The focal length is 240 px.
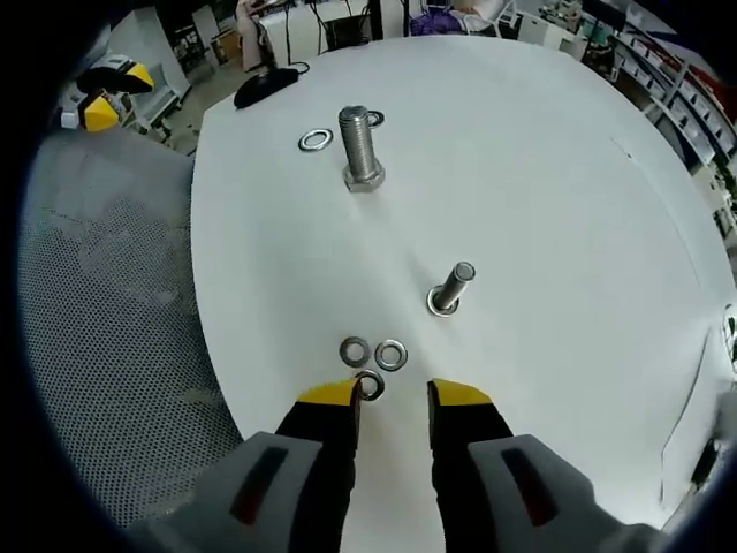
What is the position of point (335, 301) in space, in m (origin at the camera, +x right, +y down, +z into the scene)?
(-0.031, 0.016, 0.154)

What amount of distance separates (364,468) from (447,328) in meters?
0.10

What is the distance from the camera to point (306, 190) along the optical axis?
0.614 ft

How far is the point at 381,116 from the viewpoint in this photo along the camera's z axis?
0.22 meters

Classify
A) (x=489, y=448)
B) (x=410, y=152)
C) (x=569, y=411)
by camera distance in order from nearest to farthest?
1. (x=489, y=448)
2. (x=569, y=411)
3. (x=410, y=152)

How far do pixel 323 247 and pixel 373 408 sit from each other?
0.11 metres

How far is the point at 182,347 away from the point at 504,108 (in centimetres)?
42.7

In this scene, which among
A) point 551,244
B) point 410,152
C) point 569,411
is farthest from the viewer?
point 410,152

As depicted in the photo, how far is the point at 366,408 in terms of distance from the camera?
0.430 ft

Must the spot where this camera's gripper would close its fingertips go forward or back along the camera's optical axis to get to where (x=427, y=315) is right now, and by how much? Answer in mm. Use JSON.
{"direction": "forward", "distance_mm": 20}

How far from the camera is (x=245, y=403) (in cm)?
13.3

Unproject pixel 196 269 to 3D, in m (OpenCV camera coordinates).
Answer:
(-0.170, -0.007, 0.172)

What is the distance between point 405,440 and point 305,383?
0.07 metres

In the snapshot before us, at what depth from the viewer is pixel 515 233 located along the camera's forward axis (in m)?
0.16

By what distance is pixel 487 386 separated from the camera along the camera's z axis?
13.0 centimetres

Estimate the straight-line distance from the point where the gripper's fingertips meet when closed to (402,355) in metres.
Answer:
0.01

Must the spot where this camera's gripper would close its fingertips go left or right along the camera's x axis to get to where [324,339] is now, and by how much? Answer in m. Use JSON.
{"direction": "left", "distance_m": 0.049}

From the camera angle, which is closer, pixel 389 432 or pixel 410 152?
pixel 389 432

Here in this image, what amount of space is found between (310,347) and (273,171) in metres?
0.17

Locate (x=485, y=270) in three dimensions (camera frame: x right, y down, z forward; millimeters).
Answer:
(68, -4, 155)

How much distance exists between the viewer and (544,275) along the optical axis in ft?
0.49

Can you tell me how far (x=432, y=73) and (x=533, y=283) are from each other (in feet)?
1.05

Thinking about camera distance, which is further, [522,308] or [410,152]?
[410,152]

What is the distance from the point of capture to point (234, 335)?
0.15m

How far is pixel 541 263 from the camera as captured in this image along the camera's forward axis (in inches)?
6.07

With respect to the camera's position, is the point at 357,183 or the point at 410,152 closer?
the point at 357,183

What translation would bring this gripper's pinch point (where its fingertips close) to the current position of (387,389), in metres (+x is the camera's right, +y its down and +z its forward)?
(-0.010, 0.012, 0.007)
